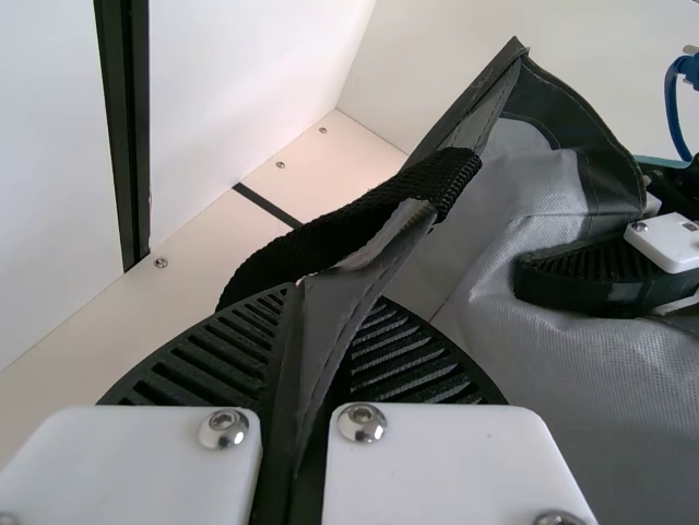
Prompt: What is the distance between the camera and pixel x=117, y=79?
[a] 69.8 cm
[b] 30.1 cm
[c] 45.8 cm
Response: b

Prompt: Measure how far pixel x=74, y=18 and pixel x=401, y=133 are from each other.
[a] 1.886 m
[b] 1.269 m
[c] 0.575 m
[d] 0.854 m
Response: c

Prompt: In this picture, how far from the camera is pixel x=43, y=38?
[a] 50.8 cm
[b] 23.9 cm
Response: b

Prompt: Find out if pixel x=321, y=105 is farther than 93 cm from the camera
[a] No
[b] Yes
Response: a

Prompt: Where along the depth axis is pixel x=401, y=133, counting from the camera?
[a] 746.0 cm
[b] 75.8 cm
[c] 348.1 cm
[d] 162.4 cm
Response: b

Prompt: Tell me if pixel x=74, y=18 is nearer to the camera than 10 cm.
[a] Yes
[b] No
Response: b

